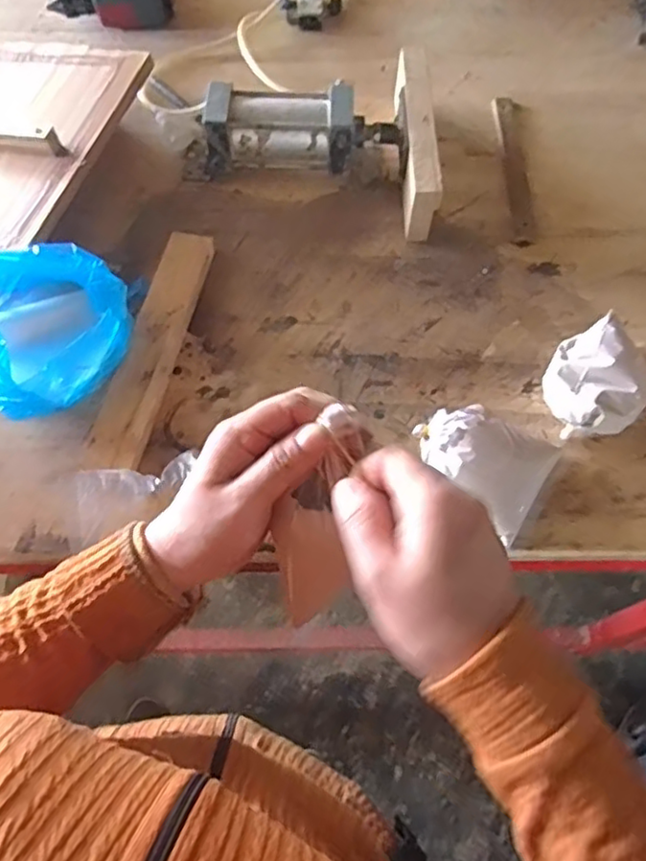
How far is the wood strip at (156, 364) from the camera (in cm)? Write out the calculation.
Endpoints: (198, 234), (108, 468)
Physical size ≈ 26.8 cm
Apparent size = √((198 - 108)² + (468 - 234)²) = 251 px
Focal length ≈ 640 px
Distance from the camera = focal length · physical size / apparent size = 640 · 26.8 / 251 = 68.3 cm
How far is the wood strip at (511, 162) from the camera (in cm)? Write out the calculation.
Endpoints: (505, 97), (528, 245)
Physical size ≈ 19.3 cm
Apparent size = √((528 - 505)² + (245 - 97)²) = 150 px
Distance from the camera = focal length · physical size / apparent size = 640 · 19.3 / 150 = 82.3 cm
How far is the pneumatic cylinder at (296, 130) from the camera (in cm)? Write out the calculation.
Endpoints: (188, 148), (406, 146)
Physical size ≈ 26.9 cm
Apparent size = √((406 - 188)² + (148 - 146)²) = 218 px
Distance from the camera = focal length · physical size / apparent size = 640 · 26.9 / 218 = 79.0 cm
